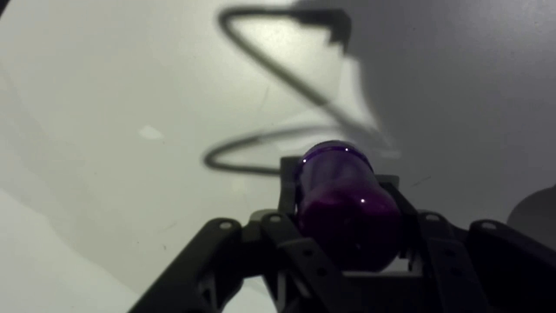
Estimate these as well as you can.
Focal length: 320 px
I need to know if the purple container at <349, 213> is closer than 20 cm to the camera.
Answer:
yes
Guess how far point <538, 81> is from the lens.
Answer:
15.1 cm
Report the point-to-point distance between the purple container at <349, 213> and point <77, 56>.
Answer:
18.5 cm
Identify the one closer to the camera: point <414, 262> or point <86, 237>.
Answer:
point <414, 262>
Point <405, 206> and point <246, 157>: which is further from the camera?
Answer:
point <246, 157>
